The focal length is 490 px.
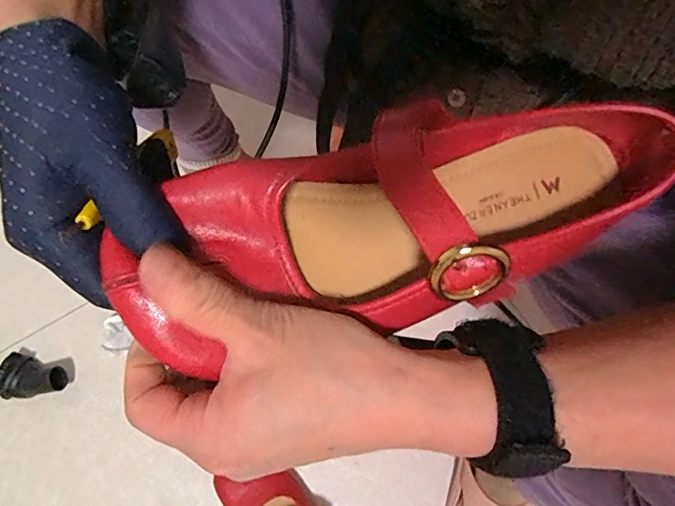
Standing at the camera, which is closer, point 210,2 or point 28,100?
point 28,100

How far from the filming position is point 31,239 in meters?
0.188

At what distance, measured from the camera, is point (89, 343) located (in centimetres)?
74.3

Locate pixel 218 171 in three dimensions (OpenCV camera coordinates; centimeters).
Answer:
(-5.3, -3.6, 21.3)

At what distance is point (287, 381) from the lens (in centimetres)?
18.3

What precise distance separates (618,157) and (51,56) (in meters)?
0.266

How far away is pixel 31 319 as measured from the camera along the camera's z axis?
76.4cm

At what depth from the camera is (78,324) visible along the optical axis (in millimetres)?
758

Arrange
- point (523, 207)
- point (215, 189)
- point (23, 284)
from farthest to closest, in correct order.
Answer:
point (23, 284), point (523, 207), point (215, 189)

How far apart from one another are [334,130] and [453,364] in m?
0.314

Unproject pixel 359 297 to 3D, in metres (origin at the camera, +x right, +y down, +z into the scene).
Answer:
(0.010, 0.022, 0.239)

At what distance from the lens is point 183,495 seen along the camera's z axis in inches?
26.94

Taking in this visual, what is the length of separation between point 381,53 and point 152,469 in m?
0.640

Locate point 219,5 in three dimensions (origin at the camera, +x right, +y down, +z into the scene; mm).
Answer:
(-90, -188, 365)

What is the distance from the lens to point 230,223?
0.213m

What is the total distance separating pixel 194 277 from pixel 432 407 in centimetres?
10.1

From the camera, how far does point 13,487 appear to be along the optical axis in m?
0.673

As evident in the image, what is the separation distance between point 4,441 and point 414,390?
2.526 ft

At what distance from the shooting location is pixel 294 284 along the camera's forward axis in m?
0.222

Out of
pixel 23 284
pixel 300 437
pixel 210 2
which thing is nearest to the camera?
pixel 300 437

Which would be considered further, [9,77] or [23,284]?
[23,284]

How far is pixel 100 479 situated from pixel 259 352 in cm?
66.2
